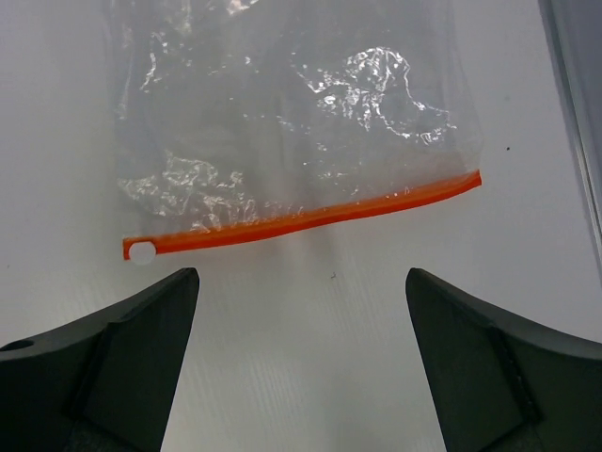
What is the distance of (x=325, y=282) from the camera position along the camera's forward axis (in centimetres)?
28.1

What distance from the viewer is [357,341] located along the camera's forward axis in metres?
0.29

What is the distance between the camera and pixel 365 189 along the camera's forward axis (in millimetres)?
286

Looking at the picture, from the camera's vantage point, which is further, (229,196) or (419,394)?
(419,394)

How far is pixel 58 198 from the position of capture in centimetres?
24.2

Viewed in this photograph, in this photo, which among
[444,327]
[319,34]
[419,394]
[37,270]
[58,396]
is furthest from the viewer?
[419,394]

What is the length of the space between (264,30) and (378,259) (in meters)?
0.19

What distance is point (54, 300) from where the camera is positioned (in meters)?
0.24

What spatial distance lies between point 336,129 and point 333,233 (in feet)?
0.26

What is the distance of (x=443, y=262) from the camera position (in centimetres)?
30.2

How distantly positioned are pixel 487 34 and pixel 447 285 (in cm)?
27.9

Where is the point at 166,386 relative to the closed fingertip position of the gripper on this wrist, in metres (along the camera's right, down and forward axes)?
(-0.043, 0.031, -0.031)

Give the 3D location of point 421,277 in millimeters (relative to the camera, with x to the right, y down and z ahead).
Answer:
(43, 17, 136)

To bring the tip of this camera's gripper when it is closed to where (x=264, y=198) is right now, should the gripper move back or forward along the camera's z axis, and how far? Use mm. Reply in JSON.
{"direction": "forward", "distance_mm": 121}

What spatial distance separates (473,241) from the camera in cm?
30.8

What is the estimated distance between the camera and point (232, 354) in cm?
26.8

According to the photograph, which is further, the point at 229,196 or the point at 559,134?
the point at 559,134

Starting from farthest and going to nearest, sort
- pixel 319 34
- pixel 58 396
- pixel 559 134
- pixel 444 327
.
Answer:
pixel 559 134 → pixel 319 34 → pixel 444 327 → pixel 58 396

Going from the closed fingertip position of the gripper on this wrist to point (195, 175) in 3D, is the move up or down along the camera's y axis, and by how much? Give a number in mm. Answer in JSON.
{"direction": "up", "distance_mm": 58}

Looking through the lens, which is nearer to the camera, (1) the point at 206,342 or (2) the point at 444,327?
(2) the point at 444,327

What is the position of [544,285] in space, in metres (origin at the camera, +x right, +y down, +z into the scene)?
(0.213, 0.050, 0.324)

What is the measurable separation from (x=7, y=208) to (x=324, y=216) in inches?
8.29

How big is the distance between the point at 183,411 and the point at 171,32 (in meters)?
0.27

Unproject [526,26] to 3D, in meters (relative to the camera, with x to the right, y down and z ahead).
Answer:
(0.192, -0.176, 0.316)

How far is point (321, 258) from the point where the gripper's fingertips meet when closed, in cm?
13.2

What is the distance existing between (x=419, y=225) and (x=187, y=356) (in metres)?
0.20

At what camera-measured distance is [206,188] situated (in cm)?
26.1
